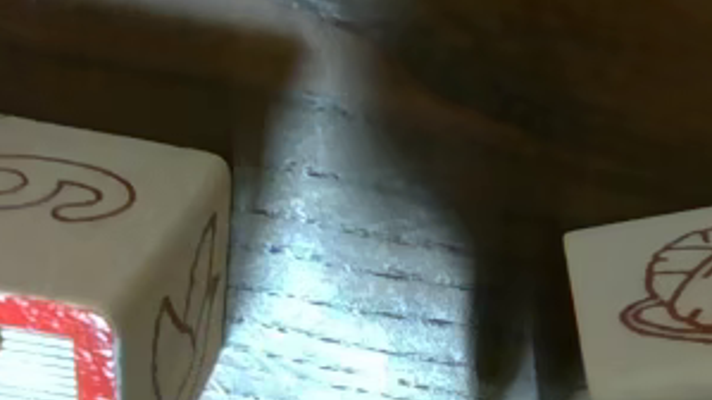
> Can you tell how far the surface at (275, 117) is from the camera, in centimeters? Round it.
9 centimeters
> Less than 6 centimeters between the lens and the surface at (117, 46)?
no
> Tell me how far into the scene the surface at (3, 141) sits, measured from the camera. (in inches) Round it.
3 inches
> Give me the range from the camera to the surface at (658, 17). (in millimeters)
75 millimeters
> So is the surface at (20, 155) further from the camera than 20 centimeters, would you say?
no
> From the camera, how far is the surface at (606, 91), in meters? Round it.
0.08 meters
